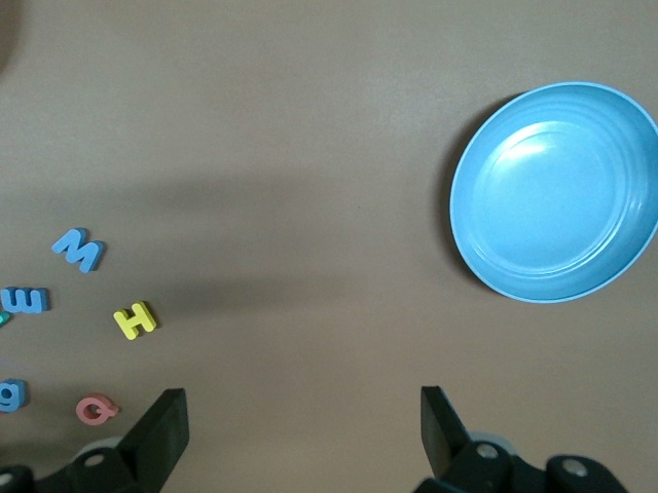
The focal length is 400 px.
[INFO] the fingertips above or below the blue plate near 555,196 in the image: below
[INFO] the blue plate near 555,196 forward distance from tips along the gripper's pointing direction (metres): 0.219
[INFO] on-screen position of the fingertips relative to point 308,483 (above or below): above
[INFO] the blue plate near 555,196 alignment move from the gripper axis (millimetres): 225 right, then 84 up
